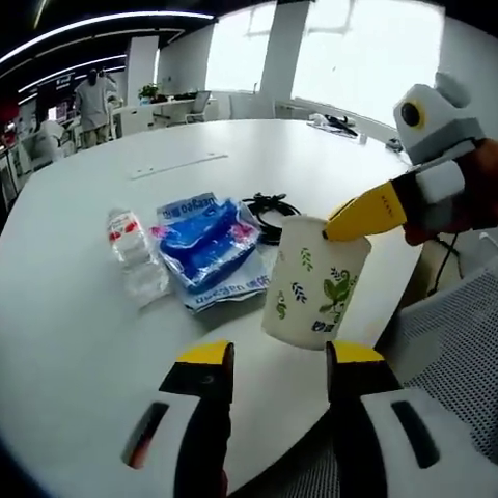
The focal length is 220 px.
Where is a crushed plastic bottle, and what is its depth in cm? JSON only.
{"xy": [143, 269], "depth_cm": 20.5}
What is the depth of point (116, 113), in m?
1.78
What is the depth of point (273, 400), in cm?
16.1
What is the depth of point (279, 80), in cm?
243.3
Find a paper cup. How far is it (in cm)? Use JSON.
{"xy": [316, 270], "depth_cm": 13.1}
